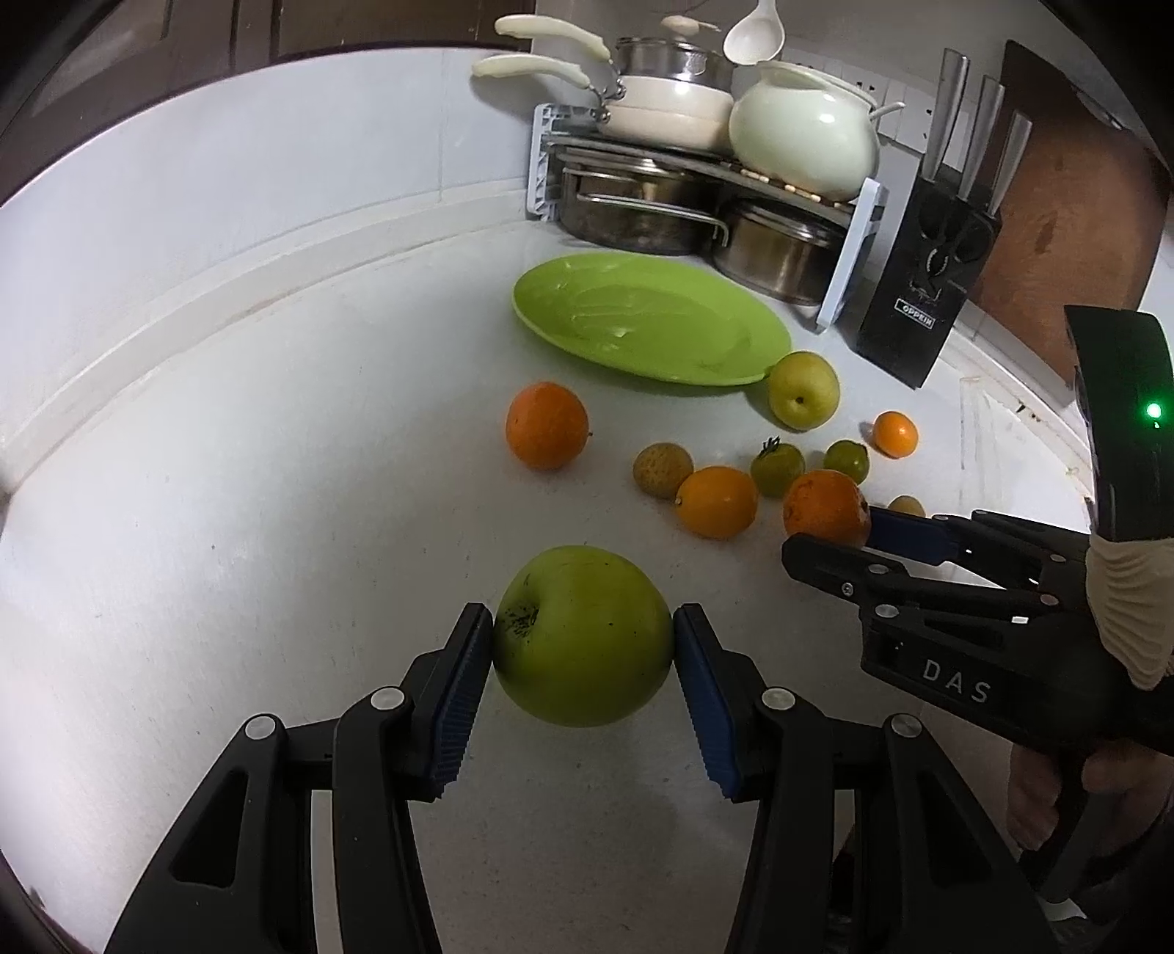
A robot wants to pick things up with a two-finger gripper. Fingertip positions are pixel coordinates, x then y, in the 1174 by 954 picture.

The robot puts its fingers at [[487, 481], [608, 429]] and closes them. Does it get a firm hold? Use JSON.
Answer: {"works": true}

